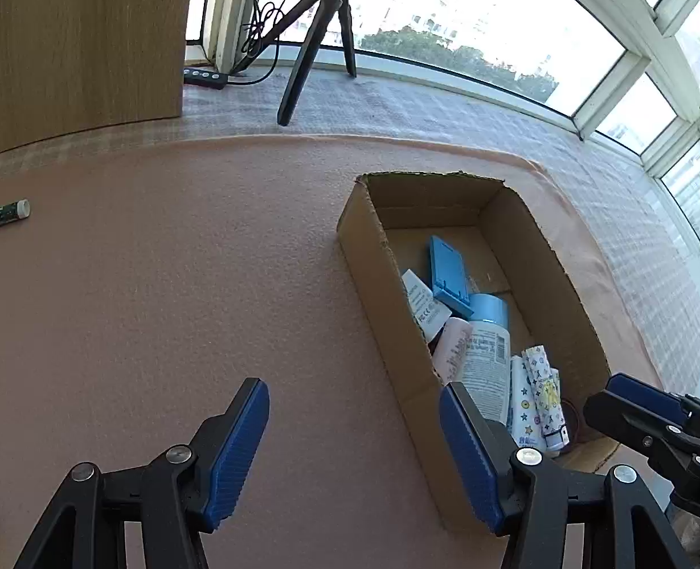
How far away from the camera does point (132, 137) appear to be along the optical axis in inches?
11.18

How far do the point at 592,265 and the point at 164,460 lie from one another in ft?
1.723

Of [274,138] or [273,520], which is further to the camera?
[274,138]

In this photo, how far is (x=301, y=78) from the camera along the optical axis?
331mm

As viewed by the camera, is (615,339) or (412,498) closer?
(412,498)

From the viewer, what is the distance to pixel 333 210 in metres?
0.306

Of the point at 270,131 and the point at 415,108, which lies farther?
the point at 415,108

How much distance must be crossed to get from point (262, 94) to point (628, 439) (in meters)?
0.465

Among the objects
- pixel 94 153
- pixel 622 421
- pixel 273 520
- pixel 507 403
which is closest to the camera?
pixel 622 421

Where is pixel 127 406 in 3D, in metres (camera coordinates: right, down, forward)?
(-0.137, 0.074, 0.175)

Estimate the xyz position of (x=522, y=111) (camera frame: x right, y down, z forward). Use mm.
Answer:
(381, -387, 646)

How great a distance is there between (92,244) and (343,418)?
228mm

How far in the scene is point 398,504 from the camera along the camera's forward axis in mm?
196

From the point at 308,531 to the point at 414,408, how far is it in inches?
4.08

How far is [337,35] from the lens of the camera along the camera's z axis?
0.448 m

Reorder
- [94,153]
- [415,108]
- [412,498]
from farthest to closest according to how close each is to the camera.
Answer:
[415,108] > [94,153] > [412,498]

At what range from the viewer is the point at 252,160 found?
0.308 m

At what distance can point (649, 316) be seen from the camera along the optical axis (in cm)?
43.2

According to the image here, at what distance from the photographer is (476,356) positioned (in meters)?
0.234

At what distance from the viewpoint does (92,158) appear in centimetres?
25.3

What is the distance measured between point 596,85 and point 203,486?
107.5 cm

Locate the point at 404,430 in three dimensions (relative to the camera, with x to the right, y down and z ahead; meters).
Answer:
(0.037, 0.100, 0.224)

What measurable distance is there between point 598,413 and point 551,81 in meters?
0.821
